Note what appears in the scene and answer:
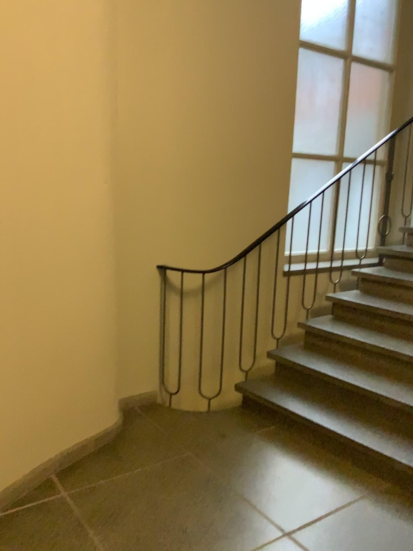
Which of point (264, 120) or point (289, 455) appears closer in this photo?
point (289, 455)

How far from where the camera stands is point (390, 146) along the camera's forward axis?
4616mm

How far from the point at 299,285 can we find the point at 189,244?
3.63 feet

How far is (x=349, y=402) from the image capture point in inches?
114

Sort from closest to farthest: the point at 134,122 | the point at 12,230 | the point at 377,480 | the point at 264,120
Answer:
1. the point at 12,230
2. the point at 377,480
3. the point at 134,122
4. the point at 264,120

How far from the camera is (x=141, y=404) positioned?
3.11 metres

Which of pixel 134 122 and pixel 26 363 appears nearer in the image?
pixel 26 363

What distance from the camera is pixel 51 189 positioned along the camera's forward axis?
7.13 ft

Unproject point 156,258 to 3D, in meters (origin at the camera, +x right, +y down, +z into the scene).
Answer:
(-0.31, -0.11, 3.08)

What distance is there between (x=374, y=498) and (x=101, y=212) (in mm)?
1906

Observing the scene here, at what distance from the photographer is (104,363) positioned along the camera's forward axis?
2650 mm

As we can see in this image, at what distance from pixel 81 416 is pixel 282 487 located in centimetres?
108

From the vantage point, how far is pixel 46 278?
2.22m

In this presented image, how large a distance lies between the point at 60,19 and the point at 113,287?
1292 millimetres

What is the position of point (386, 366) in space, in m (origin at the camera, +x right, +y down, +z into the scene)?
(1.12, 0.56, 3.06)

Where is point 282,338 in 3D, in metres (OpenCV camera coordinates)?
(0.59, 0.49, 3.77)

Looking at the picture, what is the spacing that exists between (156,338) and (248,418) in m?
0.77

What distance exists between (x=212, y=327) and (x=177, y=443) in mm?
965

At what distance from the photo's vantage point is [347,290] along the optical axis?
3.99 m

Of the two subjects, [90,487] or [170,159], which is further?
[170,159]

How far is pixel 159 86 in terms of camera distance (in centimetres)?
290

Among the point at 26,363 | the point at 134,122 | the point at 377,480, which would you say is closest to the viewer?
the point at 26,363

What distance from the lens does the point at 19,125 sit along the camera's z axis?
6.48 feet
